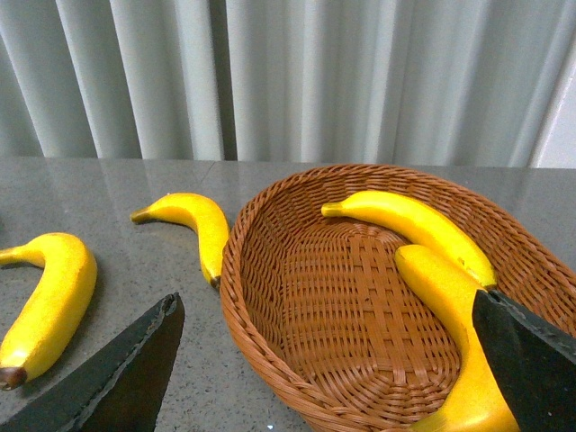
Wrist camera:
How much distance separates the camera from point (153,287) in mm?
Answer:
343 mm.
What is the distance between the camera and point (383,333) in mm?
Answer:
281 mm.
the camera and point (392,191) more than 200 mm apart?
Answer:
Yes.
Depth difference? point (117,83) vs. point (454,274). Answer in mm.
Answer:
328 mm.
